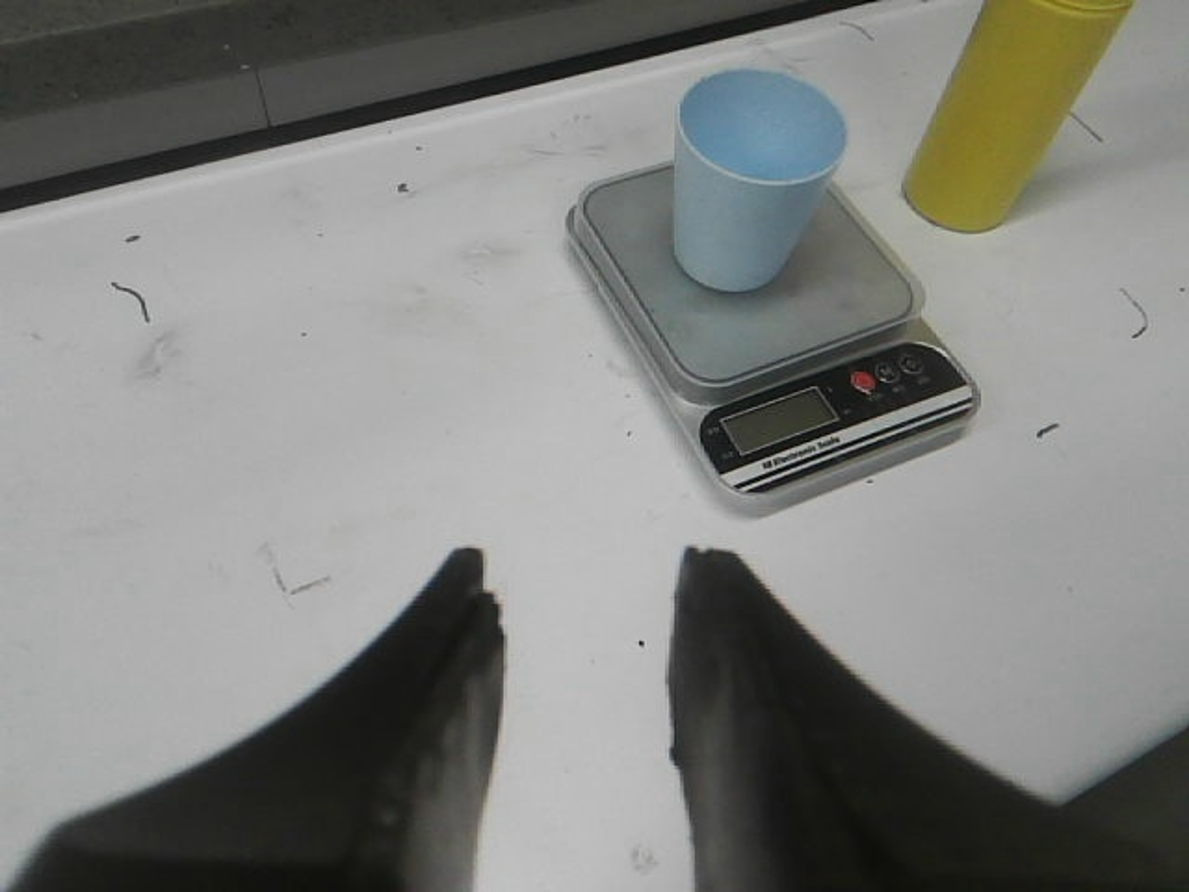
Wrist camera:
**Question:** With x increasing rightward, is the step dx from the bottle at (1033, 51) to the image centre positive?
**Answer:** no

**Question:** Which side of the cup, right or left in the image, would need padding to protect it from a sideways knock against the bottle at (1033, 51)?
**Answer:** right

